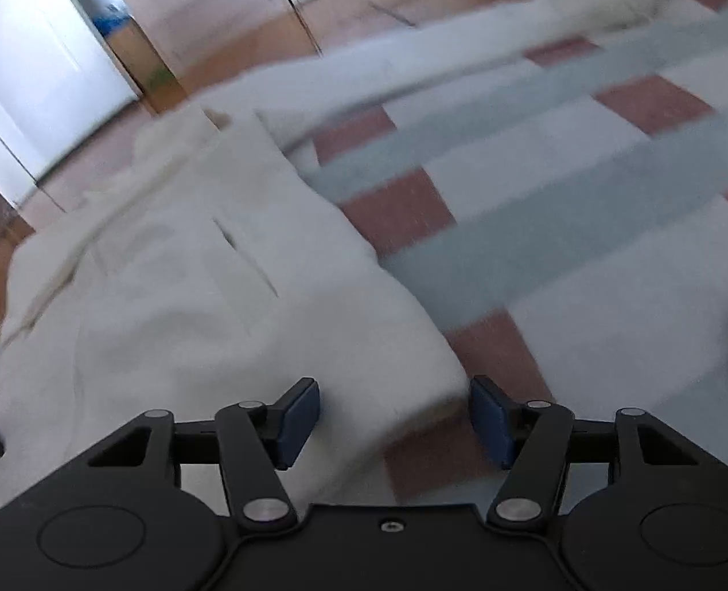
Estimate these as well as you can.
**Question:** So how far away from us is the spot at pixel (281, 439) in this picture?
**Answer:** Depth: 9.7 cm.

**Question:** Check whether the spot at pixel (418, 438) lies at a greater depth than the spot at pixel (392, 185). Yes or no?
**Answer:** no

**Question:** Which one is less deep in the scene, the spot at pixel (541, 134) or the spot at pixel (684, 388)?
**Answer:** The closer one is the spot at pixel (684, 388).

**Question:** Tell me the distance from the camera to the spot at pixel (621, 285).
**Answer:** Looks like 15.1 cm.

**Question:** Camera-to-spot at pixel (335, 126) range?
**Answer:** About 33.0 cm from the camera.

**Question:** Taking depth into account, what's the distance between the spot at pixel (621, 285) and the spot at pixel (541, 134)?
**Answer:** That's roughly 11.6 cm.

